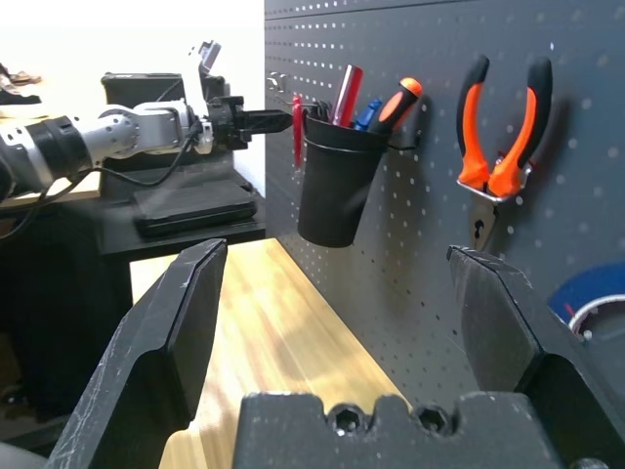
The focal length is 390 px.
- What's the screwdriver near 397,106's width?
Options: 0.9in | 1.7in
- 0.9in
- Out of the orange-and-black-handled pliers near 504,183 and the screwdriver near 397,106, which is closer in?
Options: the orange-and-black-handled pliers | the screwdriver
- the orange-and-black-handled pliers
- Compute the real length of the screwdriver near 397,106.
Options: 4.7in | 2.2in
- 2.2in
